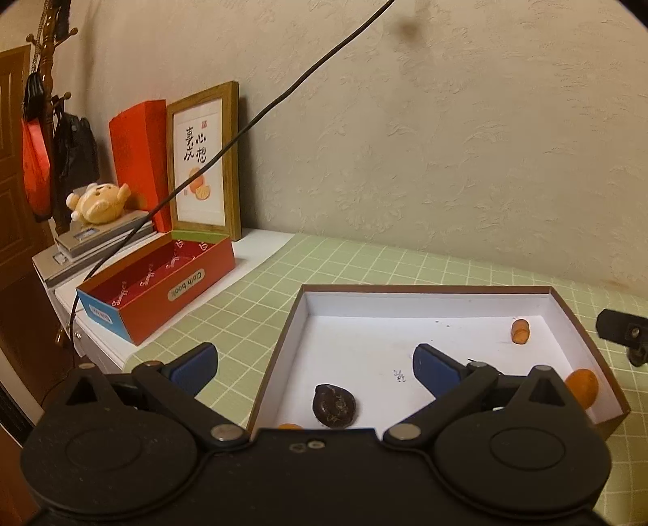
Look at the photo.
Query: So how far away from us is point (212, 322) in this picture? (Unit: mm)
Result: 379 mm.
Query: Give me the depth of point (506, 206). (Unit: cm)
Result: 41.8 cm.
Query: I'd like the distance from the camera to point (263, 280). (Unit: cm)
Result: 46.4 cm.
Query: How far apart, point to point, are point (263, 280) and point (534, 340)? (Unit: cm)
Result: 39.3 cm.
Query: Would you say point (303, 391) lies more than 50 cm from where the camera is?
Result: No.
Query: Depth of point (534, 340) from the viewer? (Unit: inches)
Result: 11.2 in.
